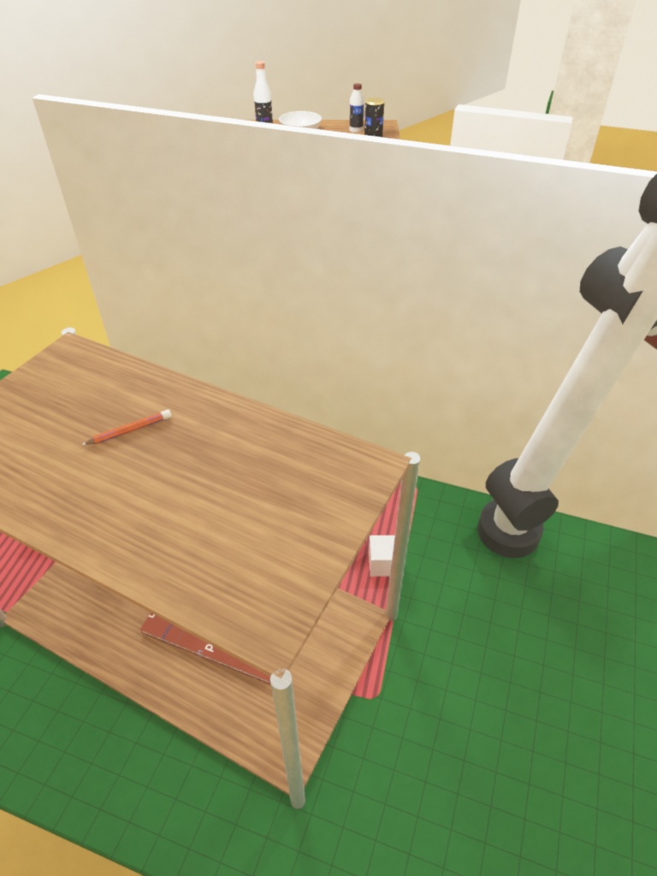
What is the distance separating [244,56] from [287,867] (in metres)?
3.546

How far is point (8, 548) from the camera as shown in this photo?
941mm

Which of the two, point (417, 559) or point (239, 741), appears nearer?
point (239, 741)

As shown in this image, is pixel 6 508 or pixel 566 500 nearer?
pixel 6 508

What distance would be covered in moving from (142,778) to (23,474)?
1.246 ft

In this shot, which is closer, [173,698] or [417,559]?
[173,698]

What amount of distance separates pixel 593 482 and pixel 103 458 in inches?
42.05

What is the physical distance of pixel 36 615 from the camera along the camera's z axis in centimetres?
85.5

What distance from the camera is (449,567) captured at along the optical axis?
0.915 meters

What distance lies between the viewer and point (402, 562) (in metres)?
0.755

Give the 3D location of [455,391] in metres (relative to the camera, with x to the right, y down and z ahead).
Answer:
(0.265, -0.097, 1.302)

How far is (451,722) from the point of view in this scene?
76.1cm

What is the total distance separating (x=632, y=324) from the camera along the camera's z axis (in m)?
0.683

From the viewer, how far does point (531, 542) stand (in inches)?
35.64

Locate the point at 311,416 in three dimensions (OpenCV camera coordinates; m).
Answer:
(-0.040, -0.052, 1.503)

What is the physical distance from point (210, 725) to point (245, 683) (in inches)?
2.51

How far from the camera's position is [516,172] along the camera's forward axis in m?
0.968

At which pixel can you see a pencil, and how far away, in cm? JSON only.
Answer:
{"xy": [128, 428], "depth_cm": 65.6}
